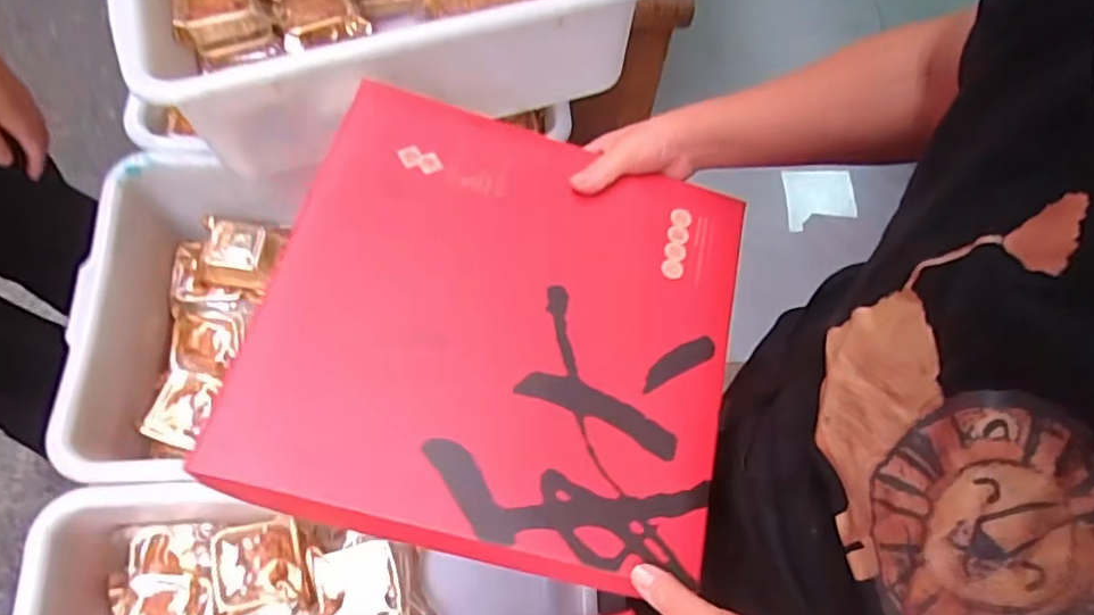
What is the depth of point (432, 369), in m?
0.474
